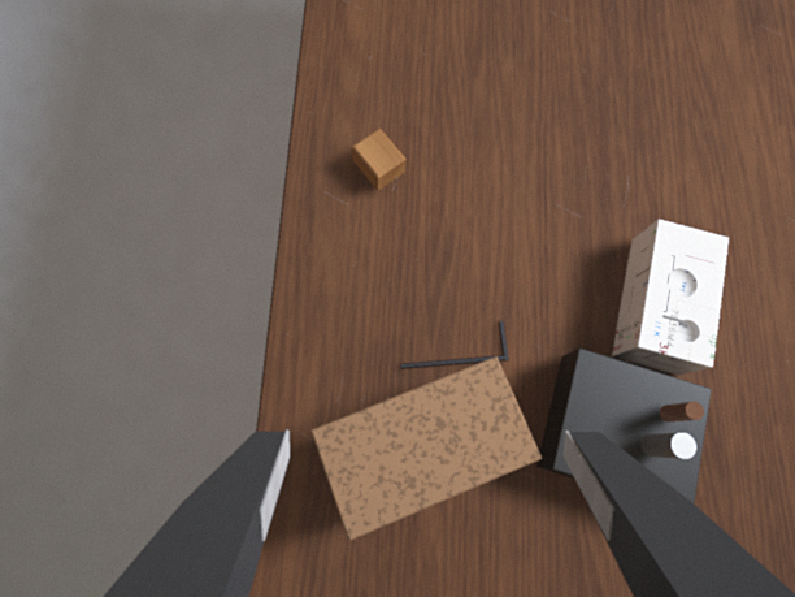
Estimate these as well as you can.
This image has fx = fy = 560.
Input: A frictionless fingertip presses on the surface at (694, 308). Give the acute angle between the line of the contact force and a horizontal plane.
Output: About 90 degrees
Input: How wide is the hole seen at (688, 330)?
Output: About 0.5 in
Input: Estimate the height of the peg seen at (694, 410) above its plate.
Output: About 1.1 in
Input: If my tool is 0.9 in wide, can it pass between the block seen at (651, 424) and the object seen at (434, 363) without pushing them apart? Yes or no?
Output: Yes
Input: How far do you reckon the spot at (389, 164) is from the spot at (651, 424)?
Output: About 9.0 in
